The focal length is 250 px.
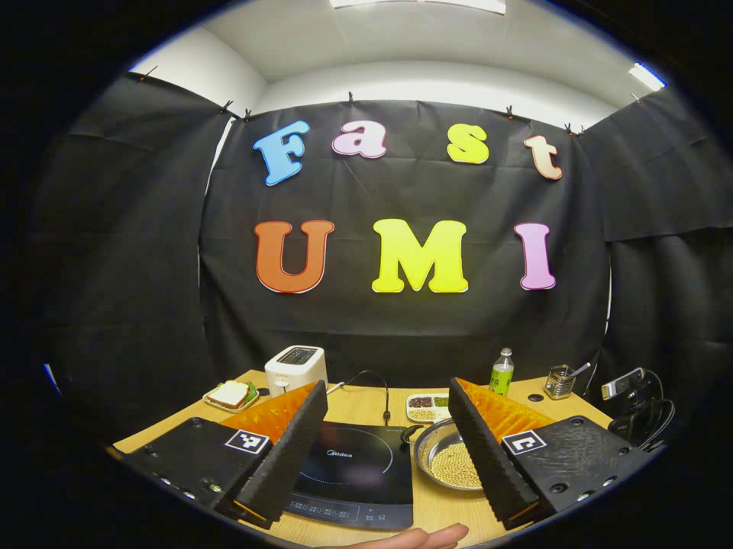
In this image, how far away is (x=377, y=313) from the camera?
840 millimetres

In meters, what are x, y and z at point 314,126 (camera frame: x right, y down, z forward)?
(-0.255, -0.746, 0.880)

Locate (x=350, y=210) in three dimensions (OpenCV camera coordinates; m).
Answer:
(-0.063, -0.262, 0.859)

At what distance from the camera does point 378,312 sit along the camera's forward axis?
2.755 feet

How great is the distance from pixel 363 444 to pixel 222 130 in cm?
144.0

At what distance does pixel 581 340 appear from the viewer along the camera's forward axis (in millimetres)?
629

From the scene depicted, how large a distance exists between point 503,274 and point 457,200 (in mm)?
359

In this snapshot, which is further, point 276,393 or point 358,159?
point 358,159

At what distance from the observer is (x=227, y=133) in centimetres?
88.5

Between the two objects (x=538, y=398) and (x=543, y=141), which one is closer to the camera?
(x=538, y=398)

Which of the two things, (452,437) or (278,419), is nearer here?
(278,419)

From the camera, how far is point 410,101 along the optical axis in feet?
2.81

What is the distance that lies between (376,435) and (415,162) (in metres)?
0.99

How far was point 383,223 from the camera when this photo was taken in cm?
84.8

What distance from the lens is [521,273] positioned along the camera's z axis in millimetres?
772

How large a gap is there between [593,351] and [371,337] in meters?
0.90

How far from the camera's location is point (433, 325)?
0.82 m

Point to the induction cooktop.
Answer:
(359,473)
